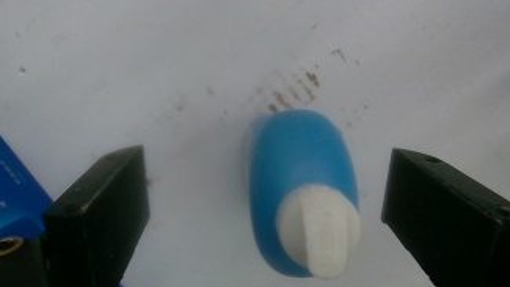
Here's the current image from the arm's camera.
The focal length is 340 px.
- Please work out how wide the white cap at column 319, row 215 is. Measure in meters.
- I'd say 0.033 meters.
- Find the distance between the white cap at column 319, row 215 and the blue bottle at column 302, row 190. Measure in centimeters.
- Best guess: 1.5 centimeters.
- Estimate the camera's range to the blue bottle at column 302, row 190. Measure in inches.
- It's about 5.6 inches away.
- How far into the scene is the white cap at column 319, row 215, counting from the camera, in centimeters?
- 13.0 centimeters from the camera.
